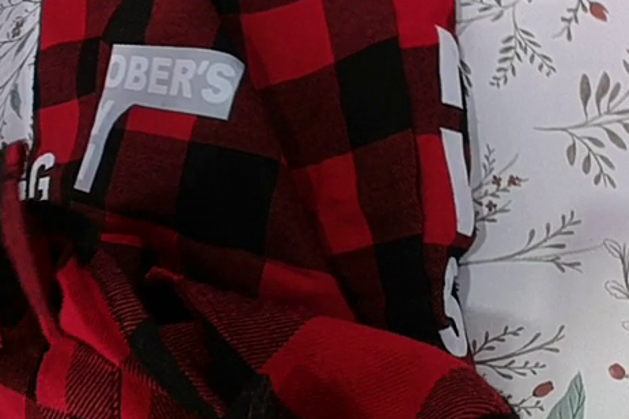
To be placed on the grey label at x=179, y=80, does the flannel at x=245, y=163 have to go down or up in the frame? up
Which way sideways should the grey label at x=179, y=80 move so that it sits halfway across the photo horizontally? right
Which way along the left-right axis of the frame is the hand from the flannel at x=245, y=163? right
